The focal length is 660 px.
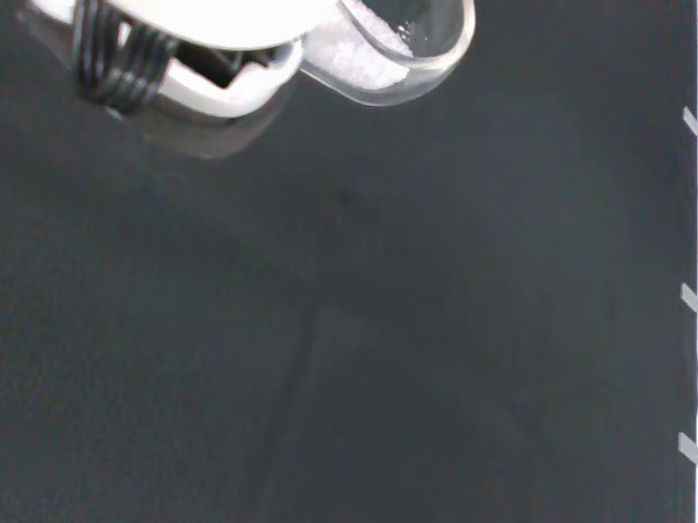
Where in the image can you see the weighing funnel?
[387, 49]

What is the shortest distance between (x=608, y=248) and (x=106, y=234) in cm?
48.1

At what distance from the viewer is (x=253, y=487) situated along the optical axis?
33.4cm

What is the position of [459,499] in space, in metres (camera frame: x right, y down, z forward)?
(0.069, 0.153, 0.432)

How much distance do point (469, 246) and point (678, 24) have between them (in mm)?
605

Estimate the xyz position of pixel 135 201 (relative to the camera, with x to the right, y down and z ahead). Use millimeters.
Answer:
(-104, -30, 321)

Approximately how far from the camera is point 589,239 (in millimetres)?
613

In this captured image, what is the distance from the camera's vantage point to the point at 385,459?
39.6 centimetres

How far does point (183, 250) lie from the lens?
1.094 feet

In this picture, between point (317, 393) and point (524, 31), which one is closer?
point (317, 393)

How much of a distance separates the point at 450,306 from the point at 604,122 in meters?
0.335

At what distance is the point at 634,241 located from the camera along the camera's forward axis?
674 mm

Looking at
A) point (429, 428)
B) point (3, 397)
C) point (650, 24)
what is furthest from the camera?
point (650, 24)

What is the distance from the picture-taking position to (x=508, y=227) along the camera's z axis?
0.531m

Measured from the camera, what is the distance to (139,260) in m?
0.317

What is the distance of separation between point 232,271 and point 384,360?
0.385 ft

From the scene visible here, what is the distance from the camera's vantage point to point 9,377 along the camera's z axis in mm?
270

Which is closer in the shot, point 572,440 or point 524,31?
point 572,440
